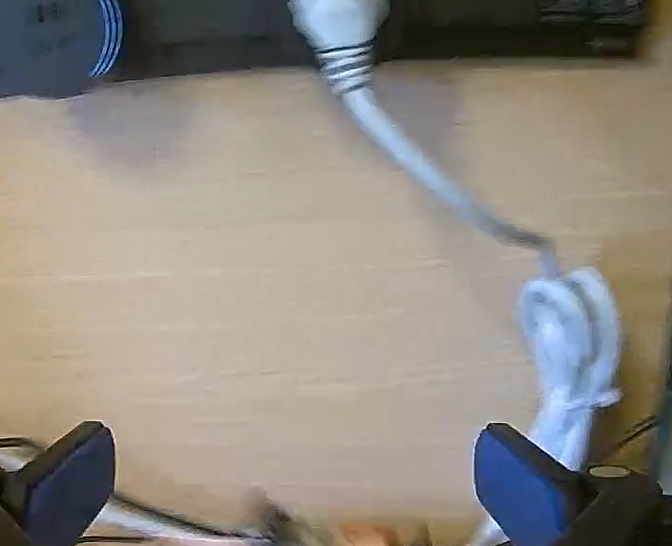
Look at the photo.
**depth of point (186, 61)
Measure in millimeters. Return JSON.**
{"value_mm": 315}

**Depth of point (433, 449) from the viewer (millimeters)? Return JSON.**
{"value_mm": 395}

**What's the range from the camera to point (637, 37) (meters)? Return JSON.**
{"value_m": 0.306}

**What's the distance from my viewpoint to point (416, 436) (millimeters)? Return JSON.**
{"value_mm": 392}

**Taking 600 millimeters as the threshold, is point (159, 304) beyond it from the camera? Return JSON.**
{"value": false}

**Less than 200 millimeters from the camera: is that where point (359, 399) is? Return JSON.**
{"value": false}

